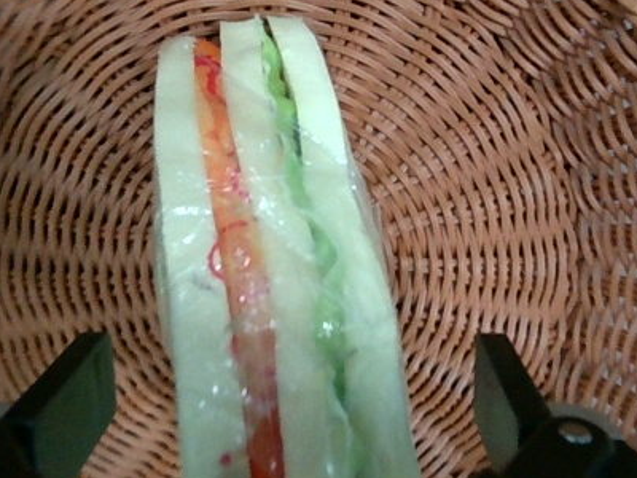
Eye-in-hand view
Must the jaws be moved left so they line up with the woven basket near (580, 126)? No.
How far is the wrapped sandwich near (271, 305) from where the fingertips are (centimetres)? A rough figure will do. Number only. 4
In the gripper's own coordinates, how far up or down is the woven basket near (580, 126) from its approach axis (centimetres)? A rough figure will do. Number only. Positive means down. -5
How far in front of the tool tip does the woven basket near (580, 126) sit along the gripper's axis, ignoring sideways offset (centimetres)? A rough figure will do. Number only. 5
